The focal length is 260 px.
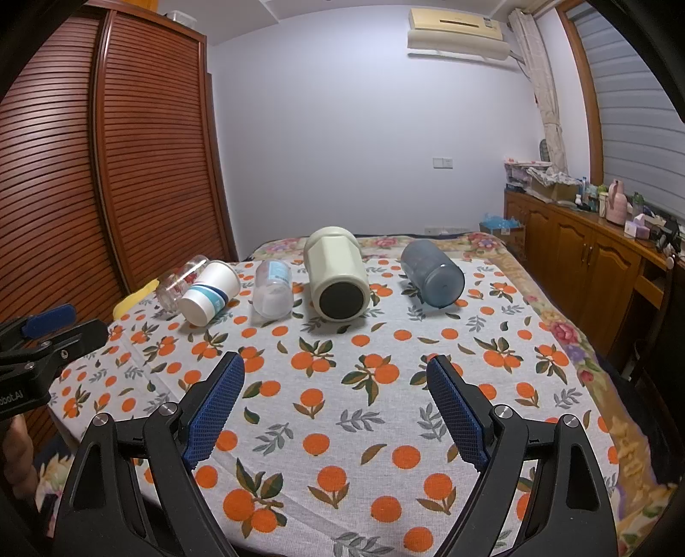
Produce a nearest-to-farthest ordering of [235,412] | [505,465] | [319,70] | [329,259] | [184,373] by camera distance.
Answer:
[505,465], [235,412], [184,373], [329,259], [319,70]

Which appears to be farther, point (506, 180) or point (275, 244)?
point (506, 180)

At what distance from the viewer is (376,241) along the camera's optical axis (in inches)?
57.73

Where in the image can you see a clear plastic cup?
[273,289]

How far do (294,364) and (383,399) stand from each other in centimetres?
10.0

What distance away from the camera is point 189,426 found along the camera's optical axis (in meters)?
0.06

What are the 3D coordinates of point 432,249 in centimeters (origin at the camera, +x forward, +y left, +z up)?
(35.4, -13.7, 5.0)

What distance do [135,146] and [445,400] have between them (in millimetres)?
1157

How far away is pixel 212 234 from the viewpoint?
1.27 metres

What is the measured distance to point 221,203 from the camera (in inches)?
52.63

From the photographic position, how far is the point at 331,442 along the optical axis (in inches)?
7.03

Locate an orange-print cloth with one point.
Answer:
[343,386]

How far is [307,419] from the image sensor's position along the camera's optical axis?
0.20 metres

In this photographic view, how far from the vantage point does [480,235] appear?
1.33m

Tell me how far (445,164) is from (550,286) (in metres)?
1.28

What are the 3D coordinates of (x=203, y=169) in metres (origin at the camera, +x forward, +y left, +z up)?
(1.154, 0.683, 0.598)

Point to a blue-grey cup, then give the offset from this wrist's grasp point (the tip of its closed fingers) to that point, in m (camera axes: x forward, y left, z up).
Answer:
(433, 272), offset (0.182, -0.120, 0.051)

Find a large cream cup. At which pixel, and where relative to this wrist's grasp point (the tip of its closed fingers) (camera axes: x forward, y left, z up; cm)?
[338, 274], offset (16.7, -0.2, 4.8)

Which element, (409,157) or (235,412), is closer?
(235,412)

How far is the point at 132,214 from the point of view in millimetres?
737

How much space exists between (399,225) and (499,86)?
1.65m
